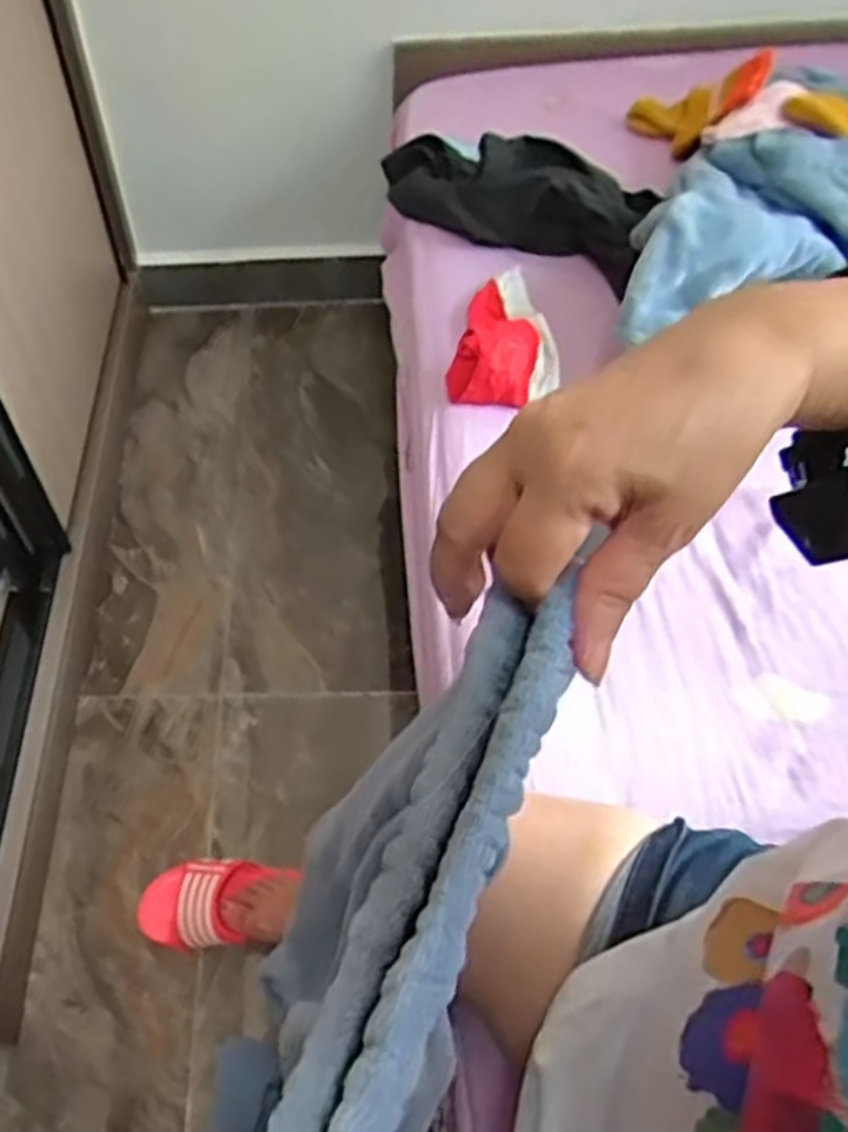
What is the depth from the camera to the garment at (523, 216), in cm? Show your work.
Opposite edges: (382, 159), (637, 259)
Real span across the line of sight ~ 31.4 cm
Apparent span = sqrt((637 - 382)**2 + (259 - 159)**2) = 274 px
Focal length ~ 860 px
Depth = focal length * real span / apparent span = 860 * 31.4 / 274 = 98.6 cm
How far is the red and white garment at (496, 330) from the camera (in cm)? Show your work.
Opposite edges: (516, 266), (516, 409)
Real span across the line of sight ~ 14.4 cm
Apparent span = 409 - 266 = 143 px
Depth = focal length * real span / apparent span = 860 * 14.4 / 143 = 86.6 cm
